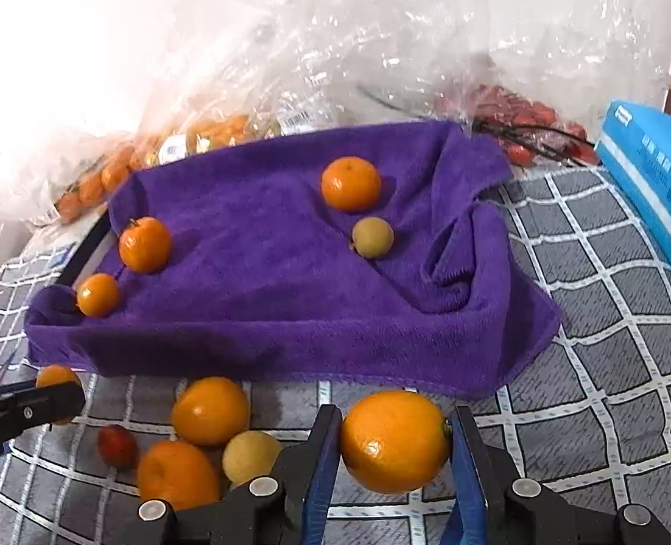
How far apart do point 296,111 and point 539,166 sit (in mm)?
222

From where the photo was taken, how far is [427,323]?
5.79 inches

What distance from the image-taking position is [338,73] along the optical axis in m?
0.296

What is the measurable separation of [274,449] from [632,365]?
172mm

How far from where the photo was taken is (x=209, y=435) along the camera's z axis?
0.154 m

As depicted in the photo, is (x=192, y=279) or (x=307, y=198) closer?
(x=192, y=279)

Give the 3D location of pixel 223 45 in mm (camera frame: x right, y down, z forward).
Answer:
(-131, -250, 346)

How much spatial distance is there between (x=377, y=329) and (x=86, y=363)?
8.06 inches

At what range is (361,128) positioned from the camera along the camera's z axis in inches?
11.63

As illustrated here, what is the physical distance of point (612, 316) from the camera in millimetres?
157

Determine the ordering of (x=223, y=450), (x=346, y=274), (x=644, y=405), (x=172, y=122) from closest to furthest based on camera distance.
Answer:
(x=644, y=405), (x=223, y=450), (x=346, y=274), (x=172, y=122)

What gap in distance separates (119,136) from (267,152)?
29.3 centimetres

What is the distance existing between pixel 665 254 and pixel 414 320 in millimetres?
183

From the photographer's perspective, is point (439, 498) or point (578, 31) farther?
point (578, 31)

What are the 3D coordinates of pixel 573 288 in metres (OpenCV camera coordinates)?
(0.135, 0.006, 0.184)

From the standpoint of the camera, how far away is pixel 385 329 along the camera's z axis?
0.151 m

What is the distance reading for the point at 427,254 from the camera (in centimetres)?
20.4

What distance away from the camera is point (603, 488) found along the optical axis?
3.99 inches

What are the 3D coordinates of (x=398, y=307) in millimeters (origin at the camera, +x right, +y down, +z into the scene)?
(31, 17, 186)

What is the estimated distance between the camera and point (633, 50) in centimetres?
23.1

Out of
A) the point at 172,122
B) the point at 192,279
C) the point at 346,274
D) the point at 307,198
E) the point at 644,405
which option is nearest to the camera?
the point at 644,405

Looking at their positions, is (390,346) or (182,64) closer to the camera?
(390,346)

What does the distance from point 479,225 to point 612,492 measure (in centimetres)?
14.5
